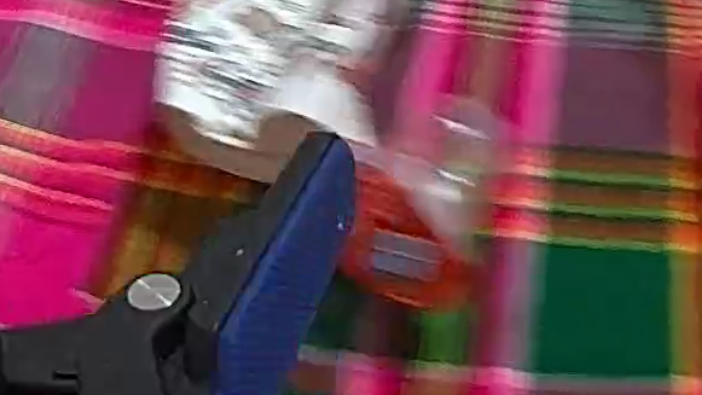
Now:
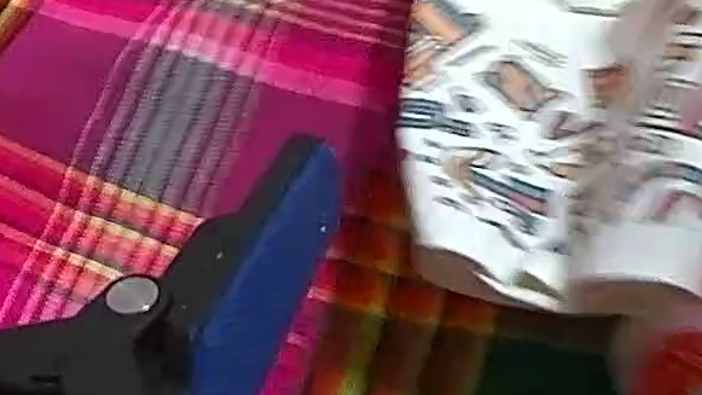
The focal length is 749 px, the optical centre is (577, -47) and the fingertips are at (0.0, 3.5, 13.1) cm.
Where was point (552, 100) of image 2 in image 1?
[285, 31]
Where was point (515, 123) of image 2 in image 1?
[251, 45]
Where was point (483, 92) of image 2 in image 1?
[230, 25]
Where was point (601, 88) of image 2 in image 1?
[321, 23]
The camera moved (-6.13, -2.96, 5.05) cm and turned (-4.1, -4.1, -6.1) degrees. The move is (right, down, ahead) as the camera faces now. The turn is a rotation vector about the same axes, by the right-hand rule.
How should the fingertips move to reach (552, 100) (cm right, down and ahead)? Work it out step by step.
In image 1: (285, 31)
Lens distortion: too large to triangulate
Depth by eye ≈ 14.5 cm
Right of the camera = (x - centre x) × depth / focal length = (552 - 577) × 14.5 / 749 = -0.5 cm
Down from the camera = (y - centre y) × depth / focal length = (100 - (-47)) × 14.5 / 749 = 2.8 cm
Offset = (right, down, depth) - fingertips = (-0.5, 2.8, 14.5) - (0.0, 3.5, 13.1) = (-0.5, -0.7, 1.4) cm
Would the fingertips close on that exact spot? no
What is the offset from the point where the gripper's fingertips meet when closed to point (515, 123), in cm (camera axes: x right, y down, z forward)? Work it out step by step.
In image 1: (251, 45)
Lens distortion: too large to triangulate
Depth by eye ≈ 13.7 cm
Right of the camera = (x - centre x) × depth / focal length = (515 - 577) × 13.7 / 749 = -1.1 cm
Down from the camera = (y - centre y) × depth / focal length = (123 - (-47)) × 13.7 / 749 = 3.1 cm
Offset = (right, down, depth) - fingertips = (-1.1, 3.1, 13.7) - (0.0, 3.5, 13.1) = (-1.1, -0.4, 0.6) cm
Would the fingertips close on that exact spot? maybe
